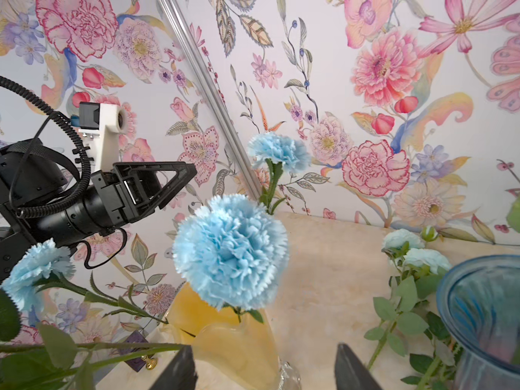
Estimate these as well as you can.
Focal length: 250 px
Which edge of the vase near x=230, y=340, right or left as the camera sees it, should a person grab to hold it at the end farthest from the gripper?
a: left b: right
a
By the rule that equal-sized things look smaller with distance, which of two equal-sized objects at these positions would seem largest, the blue carnation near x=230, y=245 or the vase?
a: the vase b: the blue carnation
b
Would an arrow drawn from the gripper pointing toward the vase aim to the right or left?
a: left b: right
a
